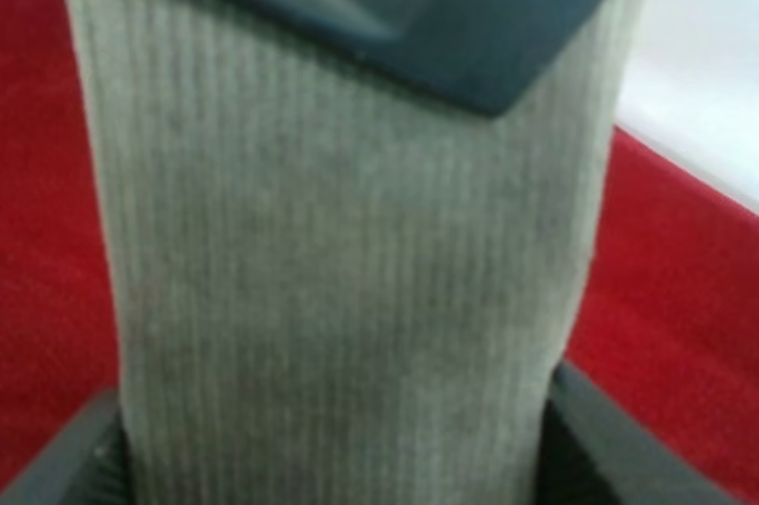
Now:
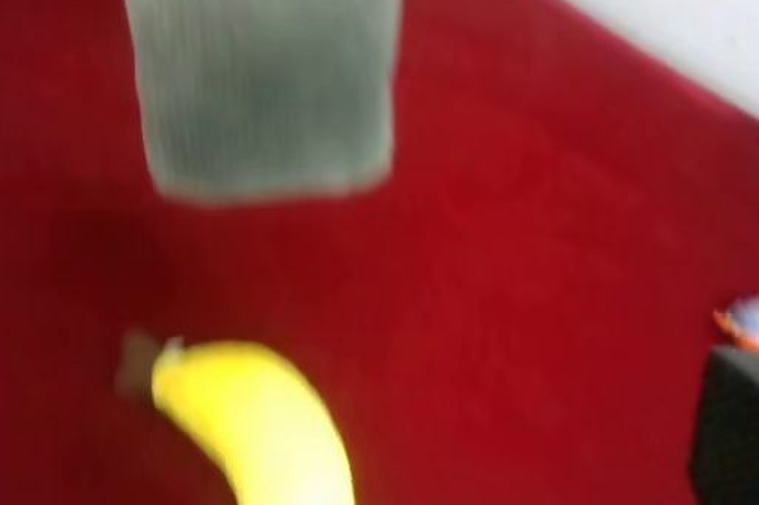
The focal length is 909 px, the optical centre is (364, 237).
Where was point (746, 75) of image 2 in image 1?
out of view
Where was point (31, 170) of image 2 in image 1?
[38, 371]
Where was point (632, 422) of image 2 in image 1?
out of view
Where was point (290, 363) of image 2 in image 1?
out of view
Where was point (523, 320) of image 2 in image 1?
out of view
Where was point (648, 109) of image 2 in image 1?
out of view
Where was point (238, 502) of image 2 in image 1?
out of view
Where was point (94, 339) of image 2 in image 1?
out of view
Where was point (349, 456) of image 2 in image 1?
out of view
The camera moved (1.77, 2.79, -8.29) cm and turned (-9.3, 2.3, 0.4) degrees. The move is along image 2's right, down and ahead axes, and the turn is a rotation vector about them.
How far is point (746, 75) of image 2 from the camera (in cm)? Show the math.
Match in image 1: out of view, so can't triangulate
Depth by eye ~ 46.9 cm
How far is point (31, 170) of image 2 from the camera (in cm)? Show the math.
Match in image 1: (38, 371)
Lens distortion: small
Without the rotation = (38, 371) rotated by (9.3, -2.3, -0.4) degrees = (0, 226)
Parallax in y = 226 - 170 = 56 px
Pixels from centre = 226 - 237 = -11 px
Depth = (focal length * move down - pixels from centre * move ahead) / parallax = (909 * 2.79 - (-11) * (-8.29)) / 56 = (2536.11 - 91.19) / 56 = 2444.92 / 56 = 43.7 cm
